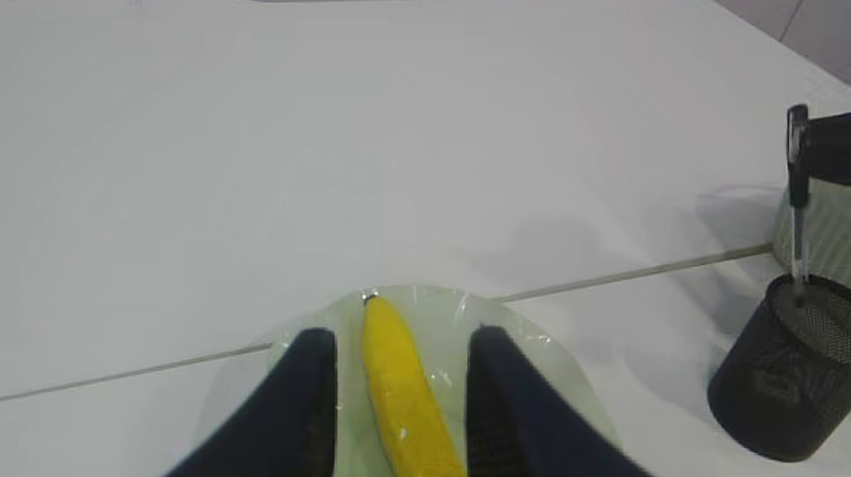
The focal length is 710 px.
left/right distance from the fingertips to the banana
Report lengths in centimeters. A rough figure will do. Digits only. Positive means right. 1
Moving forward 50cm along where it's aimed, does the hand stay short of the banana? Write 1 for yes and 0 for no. 0
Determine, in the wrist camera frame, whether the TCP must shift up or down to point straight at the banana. down
